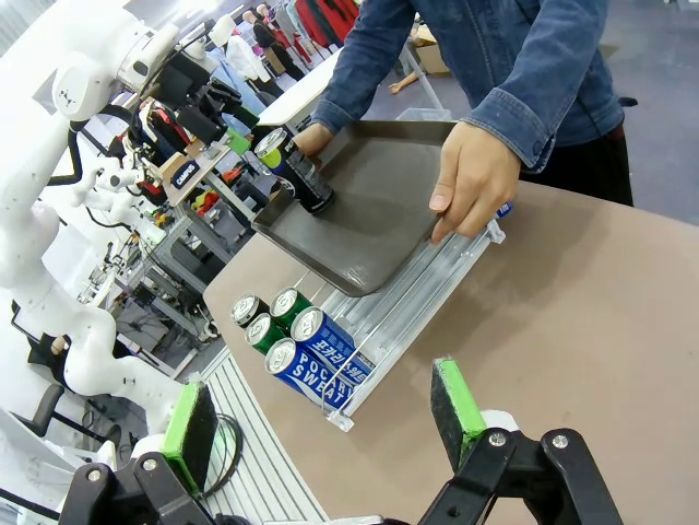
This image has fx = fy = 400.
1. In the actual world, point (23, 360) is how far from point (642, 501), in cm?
Estimated: 335.8 centimeters.
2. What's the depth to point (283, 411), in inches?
Looks like 24.8 inches.
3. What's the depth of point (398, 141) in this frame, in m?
About 0.626 meters from the camera.
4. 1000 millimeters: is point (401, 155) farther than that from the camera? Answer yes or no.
No
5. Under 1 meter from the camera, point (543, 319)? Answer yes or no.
Yes
